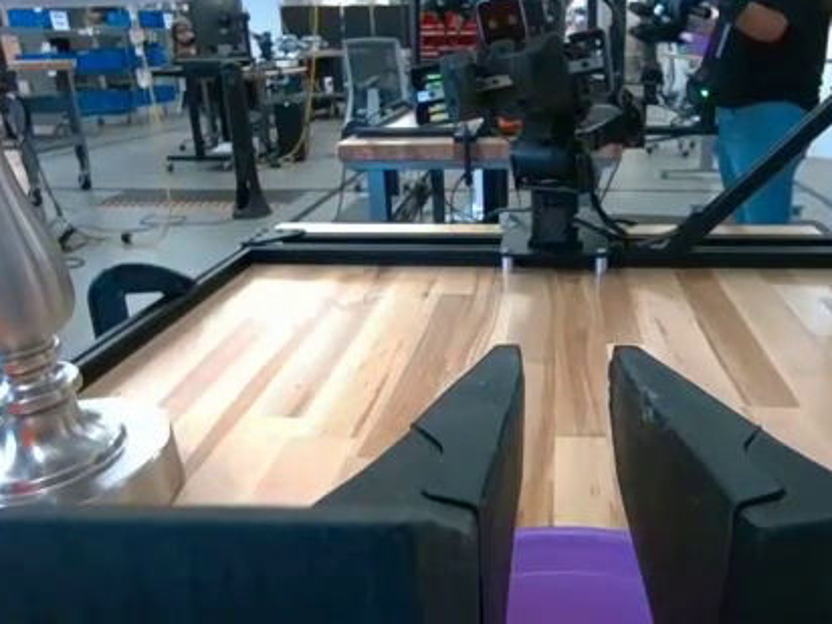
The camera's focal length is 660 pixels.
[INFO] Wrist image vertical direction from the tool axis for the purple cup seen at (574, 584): down
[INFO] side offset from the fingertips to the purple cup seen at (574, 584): 0.007 metres to the right
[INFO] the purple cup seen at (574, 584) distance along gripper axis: 0.046 metres
